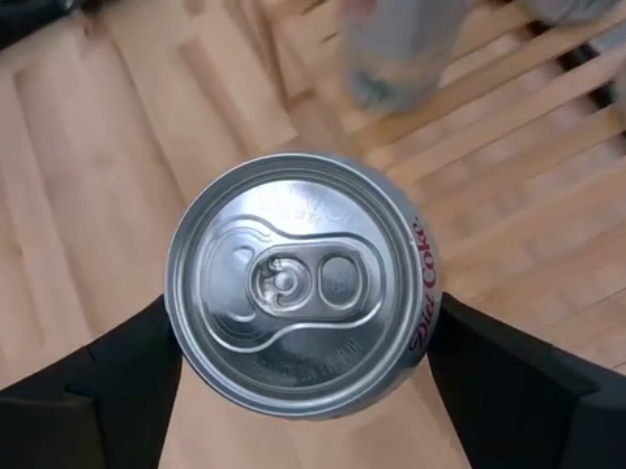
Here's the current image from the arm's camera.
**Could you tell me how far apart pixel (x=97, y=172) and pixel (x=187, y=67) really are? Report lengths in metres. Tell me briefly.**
The distance from pixel (x=97, y=172) to pixel (x=187, y=67) is 0.157 m.

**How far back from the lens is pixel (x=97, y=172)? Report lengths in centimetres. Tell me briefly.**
In camera coordinates, pixel (x=97, y=172) has a depth of 43.9 cm.

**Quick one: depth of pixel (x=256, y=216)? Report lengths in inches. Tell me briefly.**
The camera sees pixel (x=256, y=216) at a depth of 3.5 in.

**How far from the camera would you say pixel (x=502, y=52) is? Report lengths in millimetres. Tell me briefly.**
Looking through the camera, pixel (x=502, y=52) is about 252 mm away.

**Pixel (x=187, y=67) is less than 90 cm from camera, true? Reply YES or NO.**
YES

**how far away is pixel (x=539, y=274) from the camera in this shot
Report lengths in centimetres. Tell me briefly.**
The z-distance from the camera to pixel (x=539, y=274) is 21.7 cm.

